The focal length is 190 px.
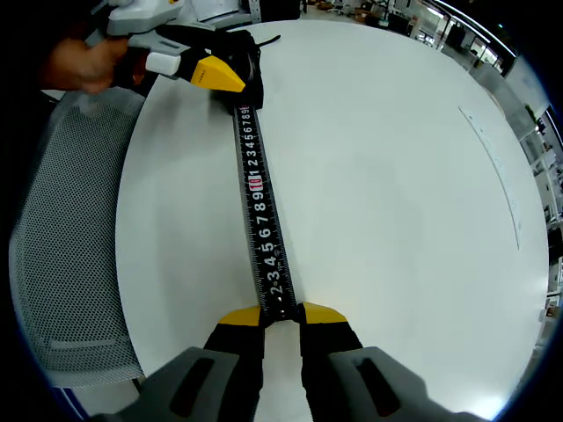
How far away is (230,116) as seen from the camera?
6.98 inches

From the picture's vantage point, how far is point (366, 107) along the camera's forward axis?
176 mm

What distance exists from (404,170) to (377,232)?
2.94 inches

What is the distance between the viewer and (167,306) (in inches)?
4.98

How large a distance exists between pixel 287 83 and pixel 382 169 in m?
0.16

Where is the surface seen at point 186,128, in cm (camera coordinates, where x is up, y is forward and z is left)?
(10.4, 17.7, 11.4)

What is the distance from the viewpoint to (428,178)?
0.15 m

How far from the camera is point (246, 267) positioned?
0.14m

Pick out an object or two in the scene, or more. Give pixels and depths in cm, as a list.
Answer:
- blade [259, 202]: 13.1 cm

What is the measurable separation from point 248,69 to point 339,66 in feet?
0.54

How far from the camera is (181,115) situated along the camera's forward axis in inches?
7.30

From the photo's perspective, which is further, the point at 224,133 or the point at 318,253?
the point at 224,133

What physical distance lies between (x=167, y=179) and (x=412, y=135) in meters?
0.27

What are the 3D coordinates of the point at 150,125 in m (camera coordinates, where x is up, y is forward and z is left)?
(0.130, 0.188, 0.187)

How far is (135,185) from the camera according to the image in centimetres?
16.1

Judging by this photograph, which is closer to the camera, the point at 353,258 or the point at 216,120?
the point at 353,258

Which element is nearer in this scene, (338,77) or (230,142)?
(230,142)

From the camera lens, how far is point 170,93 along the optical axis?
206 mm
